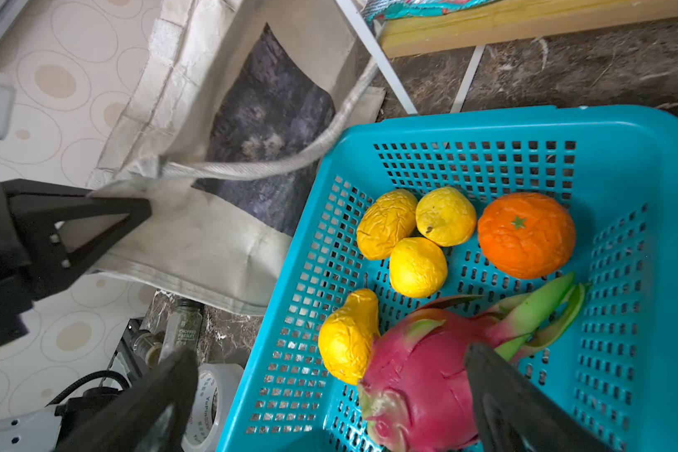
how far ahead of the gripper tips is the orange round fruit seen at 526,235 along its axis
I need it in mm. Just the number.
115
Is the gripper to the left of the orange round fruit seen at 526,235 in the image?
Yes.
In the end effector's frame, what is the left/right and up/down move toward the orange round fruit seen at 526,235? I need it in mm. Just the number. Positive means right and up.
(150, -29)
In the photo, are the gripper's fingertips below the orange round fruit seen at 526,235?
Yes.
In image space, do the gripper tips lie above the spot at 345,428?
Yes.
